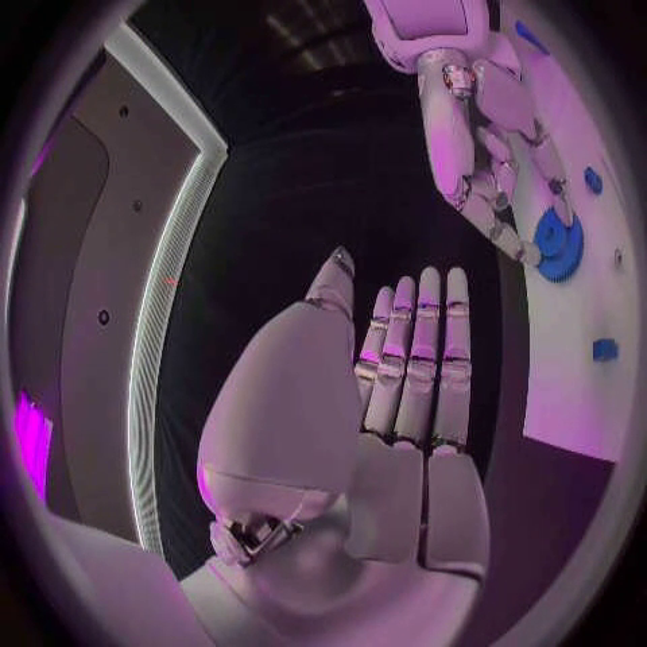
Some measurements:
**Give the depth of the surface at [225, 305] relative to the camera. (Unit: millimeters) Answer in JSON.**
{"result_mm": 729}

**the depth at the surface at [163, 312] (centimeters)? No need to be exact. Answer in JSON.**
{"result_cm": 85}

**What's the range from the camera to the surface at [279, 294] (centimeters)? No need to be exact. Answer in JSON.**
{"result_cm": 65}

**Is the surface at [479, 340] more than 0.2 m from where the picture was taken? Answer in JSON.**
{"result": true}

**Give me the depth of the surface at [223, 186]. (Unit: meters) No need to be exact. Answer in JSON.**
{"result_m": 1.01}

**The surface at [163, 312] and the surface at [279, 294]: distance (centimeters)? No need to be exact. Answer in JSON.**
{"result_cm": 84}

